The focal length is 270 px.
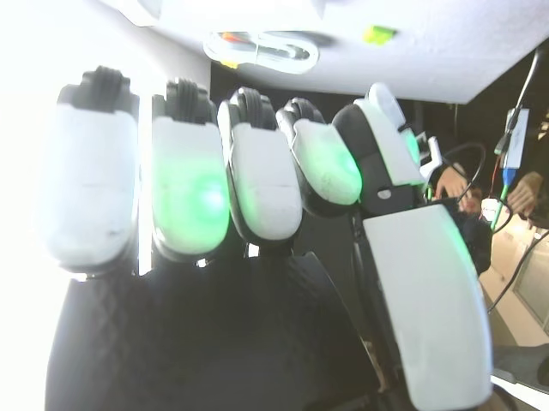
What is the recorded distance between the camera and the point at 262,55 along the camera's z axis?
0.438m

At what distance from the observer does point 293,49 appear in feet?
1.423
